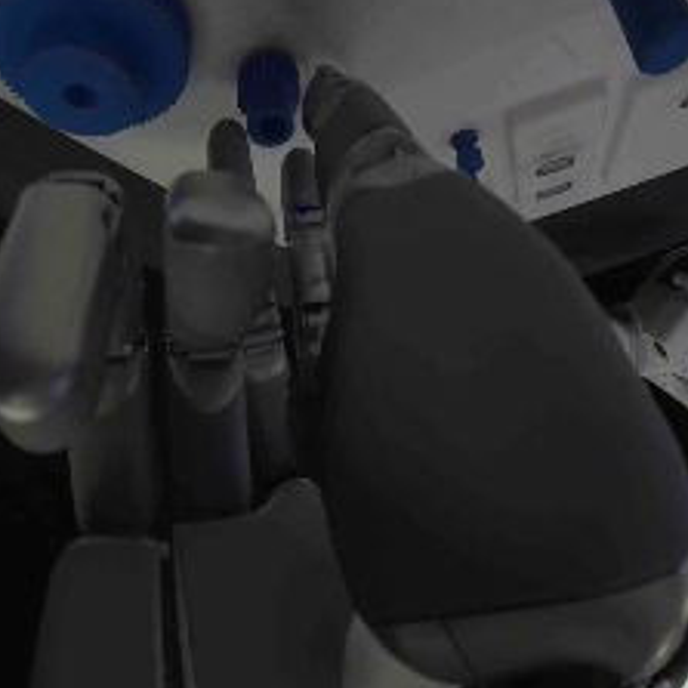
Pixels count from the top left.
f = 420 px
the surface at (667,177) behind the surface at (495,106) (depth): 0.11 m.
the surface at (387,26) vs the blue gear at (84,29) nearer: The blue gear at (84,29).
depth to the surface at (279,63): 0.12 m.
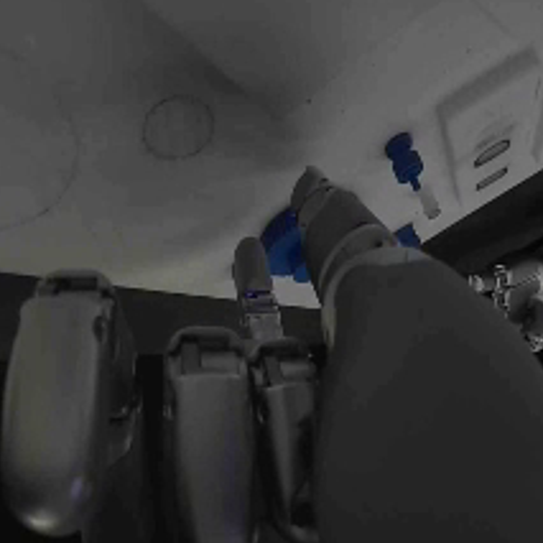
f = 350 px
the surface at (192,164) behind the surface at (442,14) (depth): 0.03 m.
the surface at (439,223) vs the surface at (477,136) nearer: The surface at (477,136).
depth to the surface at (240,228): 0.17 m.
